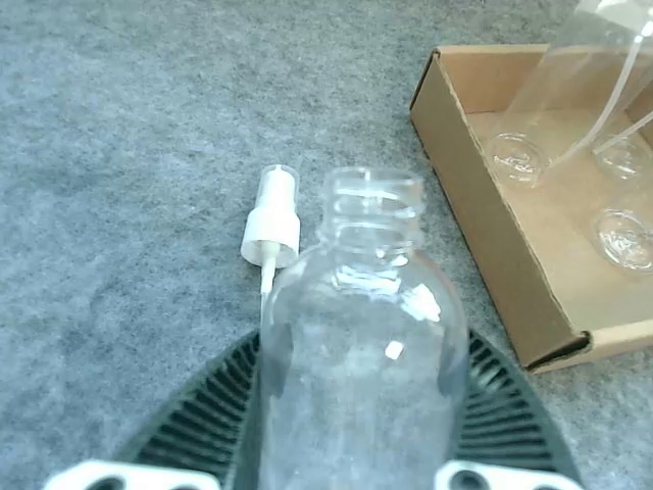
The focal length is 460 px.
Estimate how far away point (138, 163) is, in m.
0.207
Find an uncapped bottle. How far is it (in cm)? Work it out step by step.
Position in the image: (362, 338)
Edge pixels: (264, 327), (467, 331)
Apparent size = √((467 − 264)² + (331 − 327)²) = 203 px
True size ≈ 5.1 cm
Depth = focal length × true size / apparent size = 460 × 5.1 / 203 = 11.6 cm
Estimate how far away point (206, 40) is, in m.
0.258
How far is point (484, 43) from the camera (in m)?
0.303
